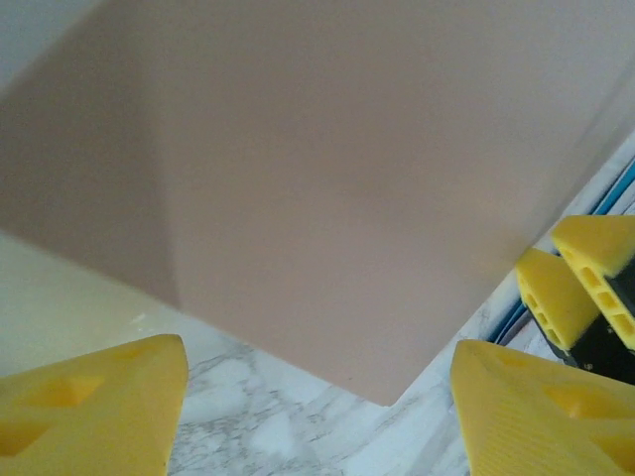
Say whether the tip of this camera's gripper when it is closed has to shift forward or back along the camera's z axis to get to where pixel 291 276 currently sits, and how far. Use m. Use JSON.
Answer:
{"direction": "forward", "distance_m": 0.023}

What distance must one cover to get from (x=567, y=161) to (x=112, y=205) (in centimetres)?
22.6

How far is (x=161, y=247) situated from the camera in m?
0.086

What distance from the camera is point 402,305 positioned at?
17.6 centimetres

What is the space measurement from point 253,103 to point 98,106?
0.030m

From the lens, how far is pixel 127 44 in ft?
0.209

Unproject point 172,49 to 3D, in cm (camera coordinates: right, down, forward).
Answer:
(-2.5, -3.3, 6.8)

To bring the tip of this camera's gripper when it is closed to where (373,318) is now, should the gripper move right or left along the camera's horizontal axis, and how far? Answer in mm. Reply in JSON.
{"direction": "right", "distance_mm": 23}

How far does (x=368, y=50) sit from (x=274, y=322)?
84 mm

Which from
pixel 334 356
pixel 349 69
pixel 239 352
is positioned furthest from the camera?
pixel 334 356

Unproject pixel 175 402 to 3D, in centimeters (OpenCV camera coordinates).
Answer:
(-3.3, 3.8, 8.9)

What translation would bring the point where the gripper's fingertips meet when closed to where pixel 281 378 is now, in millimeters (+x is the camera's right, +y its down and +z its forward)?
(-14, 23, 49)

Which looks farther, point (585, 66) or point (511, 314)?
point (511, 314)

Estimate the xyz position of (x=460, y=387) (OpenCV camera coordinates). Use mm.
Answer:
(34, 35, 90)

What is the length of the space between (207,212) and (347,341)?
0.314 ft

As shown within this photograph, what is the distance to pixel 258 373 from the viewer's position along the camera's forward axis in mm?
134

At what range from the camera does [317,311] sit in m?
0.137

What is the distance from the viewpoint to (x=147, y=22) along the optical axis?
6.4 cm

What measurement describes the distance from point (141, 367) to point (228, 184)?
42mm

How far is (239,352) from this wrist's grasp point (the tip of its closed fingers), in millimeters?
37

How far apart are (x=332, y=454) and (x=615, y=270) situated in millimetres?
170

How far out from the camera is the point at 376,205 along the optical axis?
127mm

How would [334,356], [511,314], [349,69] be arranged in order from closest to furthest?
[349,69] → [334,356] → [511,314]

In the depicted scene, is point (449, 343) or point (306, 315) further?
point (449, 343)

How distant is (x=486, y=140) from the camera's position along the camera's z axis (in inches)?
5.86

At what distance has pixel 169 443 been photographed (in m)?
0.087

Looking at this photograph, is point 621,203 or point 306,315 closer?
point 306,315
